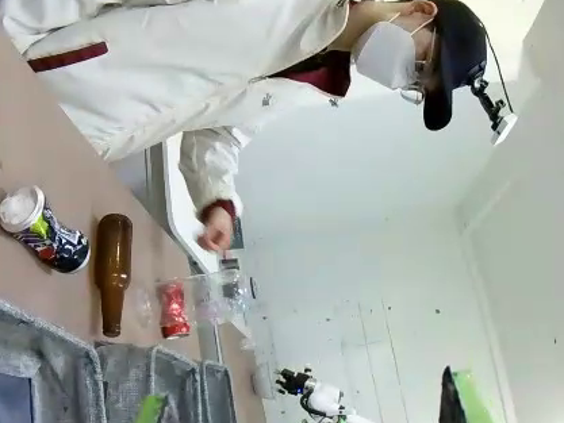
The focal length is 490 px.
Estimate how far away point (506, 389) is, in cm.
340.1
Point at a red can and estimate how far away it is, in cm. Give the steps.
Position in the image: (173, 308)
Edges: (167, 282), (177, 338)
Size in pixels = sqrt((177 - 167)^2 + (338 - 282)^2) = 57 px
Actual size ≈ 12.1 cm
Distance from the camera = focal length * actual size / size in pixels = 490 * 12.1 / 57 = 104.0 cm
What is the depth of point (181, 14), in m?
0.671
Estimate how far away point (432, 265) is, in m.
3.796
